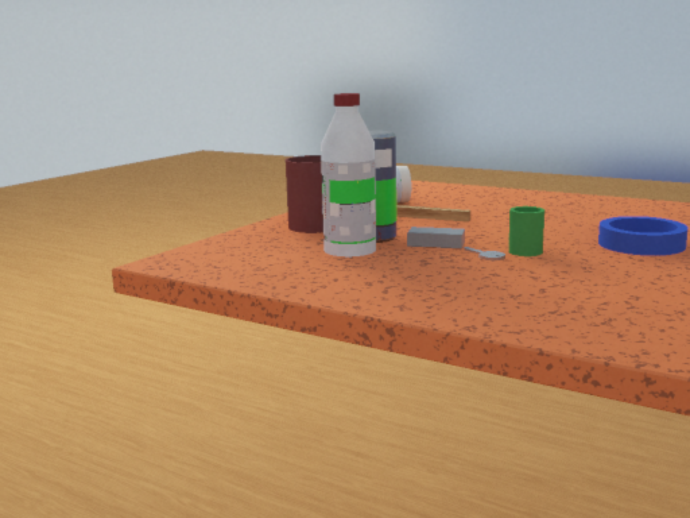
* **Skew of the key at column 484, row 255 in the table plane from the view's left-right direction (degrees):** 55 deg
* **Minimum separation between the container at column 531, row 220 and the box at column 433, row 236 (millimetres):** 55 millimetres
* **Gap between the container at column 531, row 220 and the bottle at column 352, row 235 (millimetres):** 156 millimetres
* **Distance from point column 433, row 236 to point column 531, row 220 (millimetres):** 120 millimetres
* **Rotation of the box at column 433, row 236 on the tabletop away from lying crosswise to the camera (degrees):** 16 deg
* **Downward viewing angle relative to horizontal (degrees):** 16 deg
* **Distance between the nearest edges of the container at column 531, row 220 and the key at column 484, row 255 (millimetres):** 12 millimetres
